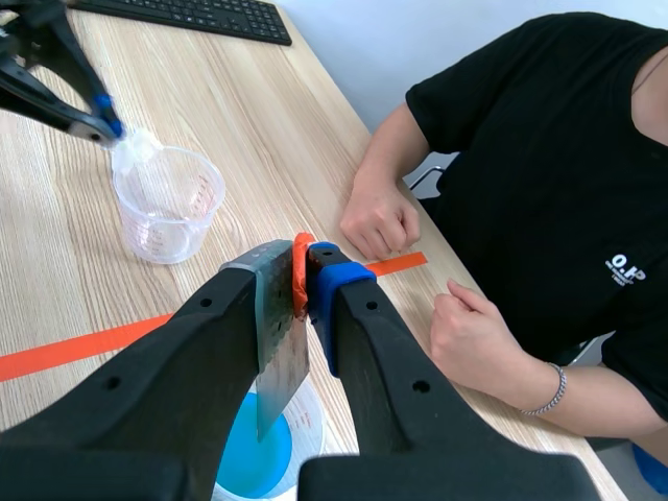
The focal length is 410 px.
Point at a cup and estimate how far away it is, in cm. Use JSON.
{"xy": [170, 190], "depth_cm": 41.8}
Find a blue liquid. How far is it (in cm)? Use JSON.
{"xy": [252, 469], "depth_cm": 31.8}
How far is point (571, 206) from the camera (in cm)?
50.5
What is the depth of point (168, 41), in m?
0.627
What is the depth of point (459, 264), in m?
0.605
